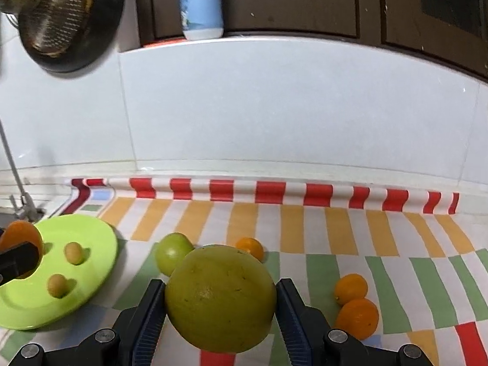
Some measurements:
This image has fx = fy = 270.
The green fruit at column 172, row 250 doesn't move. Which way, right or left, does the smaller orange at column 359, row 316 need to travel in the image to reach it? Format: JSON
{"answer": "left"}

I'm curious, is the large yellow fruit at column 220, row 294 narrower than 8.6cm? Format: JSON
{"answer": true}

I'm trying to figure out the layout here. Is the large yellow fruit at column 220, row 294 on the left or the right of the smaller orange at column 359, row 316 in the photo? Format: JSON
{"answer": "left"}

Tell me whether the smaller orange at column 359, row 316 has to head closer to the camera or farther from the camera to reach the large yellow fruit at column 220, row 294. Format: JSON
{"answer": "closer"}

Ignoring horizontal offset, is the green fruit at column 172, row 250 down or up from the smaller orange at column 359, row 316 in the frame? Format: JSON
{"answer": "up"}

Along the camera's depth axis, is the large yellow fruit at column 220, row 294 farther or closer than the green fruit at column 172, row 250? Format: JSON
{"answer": "closer"}

